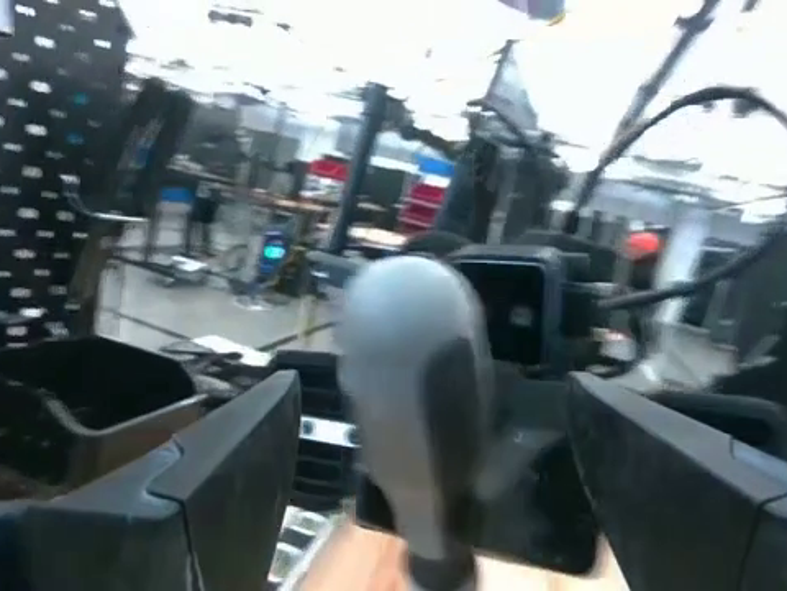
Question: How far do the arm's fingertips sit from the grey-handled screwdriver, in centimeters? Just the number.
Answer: 1.0

